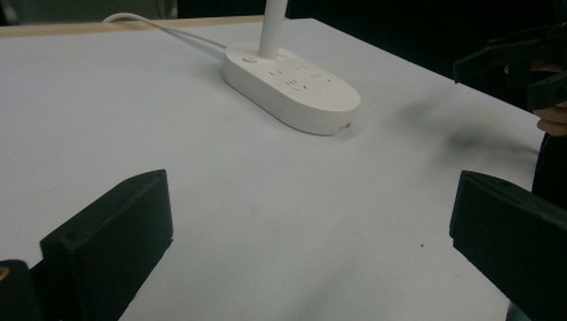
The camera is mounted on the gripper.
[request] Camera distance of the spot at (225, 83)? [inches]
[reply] 13.4 inches
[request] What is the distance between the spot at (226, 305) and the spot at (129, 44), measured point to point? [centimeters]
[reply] 35.1 centimeters
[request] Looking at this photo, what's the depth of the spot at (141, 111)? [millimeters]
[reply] 268 millimeters
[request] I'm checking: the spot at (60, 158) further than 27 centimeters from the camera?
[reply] no
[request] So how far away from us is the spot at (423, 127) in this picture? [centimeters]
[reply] 36.2 centimeters
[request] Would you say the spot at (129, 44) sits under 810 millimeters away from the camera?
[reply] yes
